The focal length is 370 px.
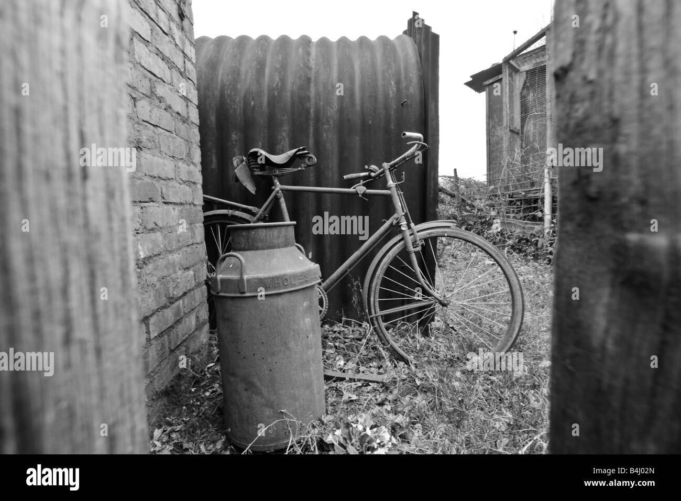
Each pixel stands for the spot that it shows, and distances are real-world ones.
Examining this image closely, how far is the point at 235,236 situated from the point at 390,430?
127 cm

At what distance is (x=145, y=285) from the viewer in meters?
1.90

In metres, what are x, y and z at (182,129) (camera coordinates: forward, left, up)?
(2.48, 1.05, 0.80)

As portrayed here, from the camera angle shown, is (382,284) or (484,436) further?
(382,284)

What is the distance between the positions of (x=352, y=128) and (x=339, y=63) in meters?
0.61

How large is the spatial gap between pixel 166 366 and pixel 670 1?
2369 mm

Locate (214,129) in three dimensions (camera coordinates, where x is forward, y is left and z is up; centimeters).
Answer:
(323, 109, 104)

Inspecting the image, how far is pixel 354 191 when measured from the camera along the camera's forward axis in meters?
2.79

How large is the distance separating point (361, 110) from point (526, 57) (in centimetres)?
708

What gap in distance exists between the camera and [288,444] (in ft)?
5.92

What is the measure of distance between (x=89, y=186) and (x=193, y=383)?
7.24 ft

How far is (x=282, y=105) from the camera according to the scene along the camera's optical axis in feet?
10.5

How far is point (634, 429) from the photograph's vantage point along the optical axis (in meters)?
0.43

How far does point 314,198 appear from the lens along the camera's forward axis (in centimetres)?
322

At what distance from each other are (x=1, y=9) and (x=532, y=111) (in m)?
9.45

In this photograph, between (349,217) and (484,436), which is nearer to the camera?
(484,436)

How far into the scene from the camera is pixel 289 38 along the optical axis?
11.3 feet

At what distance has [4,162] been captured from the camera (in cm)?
34

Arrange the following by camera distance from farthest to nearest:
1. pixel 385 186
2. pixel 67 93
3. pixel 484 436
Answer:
pixel 385 186 > pixel 484 436 > pixel 67 93

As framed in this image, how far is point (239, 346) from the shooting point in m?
1.81

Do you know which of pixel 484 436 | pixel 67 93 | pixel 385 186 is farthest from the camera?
pixel 385 186

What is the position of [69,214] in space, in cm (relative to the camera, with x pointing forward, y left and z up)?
(39, 28, 4)

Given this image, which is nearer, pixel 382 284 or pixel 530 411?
pixel 530 411
